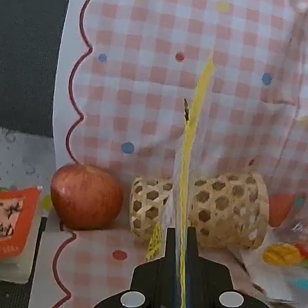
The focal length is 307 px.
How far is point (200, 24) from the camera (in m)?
0.302
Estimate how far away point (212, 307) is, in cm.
7.7
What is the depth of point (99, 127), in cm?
32.1
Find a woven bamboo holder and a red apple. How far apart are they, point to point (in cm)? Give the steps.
Woven bamboo holder: at (226, 209), depth ≈ 28.4 cm
Red apple: at (86, 196), depth ≈ 30.3 cm
Difference in the image plane ≈ 14.0 cm
Depth difference = 30.3 - 28.4 = 1.9 cm
Total distance = √(difference in the image plane² + depth difference²) = √(14.0² + 1.9²) = 14.1 cm
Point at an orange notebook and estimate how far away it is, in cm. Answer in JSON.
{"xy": [5, 224], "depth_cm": 24.5}
